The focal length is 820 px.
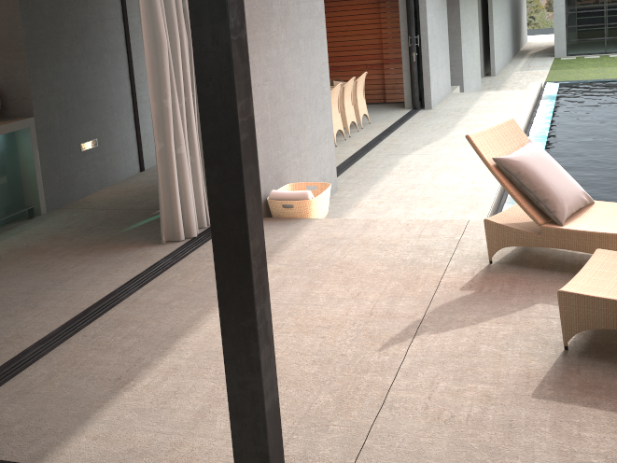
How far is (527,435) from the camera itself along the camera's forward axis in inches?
132

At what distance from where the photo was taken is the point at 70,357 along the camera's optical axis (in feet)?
14.4

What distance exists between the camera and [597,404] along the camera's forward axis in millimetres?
3557

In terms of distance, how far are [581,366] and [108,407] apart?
84.6 inches

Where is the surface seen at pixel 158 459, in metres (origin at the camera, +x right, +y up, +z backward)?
(-0.60, -0.90, -3.36)

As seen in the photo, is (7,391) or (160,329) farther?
(160,329)

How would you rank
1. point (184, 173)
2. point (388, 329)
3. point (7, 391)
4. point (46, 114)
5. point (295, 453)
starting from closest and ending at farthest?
1. point (295, 453)
2. point (7, 391)
3. point (388, 329)
4. point (184, 173)
5. point (46, 114)

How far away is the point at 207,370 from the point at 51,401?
745mm

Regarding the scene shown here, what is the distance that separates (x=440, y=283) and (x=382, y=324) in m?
0.71

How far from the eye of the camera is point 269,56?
6.95 metres

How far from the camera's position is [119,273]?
18.5 feet

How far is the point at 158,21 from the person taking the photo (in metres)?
5.86

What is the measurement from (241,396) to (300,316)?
210 centimetres

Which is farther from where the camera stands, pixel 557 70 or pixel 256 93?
pixel 557 70

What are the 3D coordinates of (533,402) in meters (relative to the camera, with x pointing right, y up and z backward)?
(0.94, -0.71, -3.60)

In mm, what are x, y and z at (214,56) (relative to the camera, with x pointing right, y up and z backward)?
(-269, 500, -2316)

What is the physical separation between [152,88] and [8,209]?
2.18 metres

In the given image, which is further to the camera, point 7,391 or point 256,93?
point 256,93

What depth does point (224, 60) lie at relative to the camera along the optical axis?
7.58 ft

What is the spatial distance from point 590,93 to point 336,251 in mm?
10553

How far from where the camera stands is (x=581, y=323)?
3986mm

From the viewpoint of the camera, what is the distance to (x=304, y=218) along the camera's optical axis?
675 cm

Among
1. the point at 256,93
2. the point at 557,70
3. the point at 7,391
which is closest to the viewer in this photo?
the point at 7,391
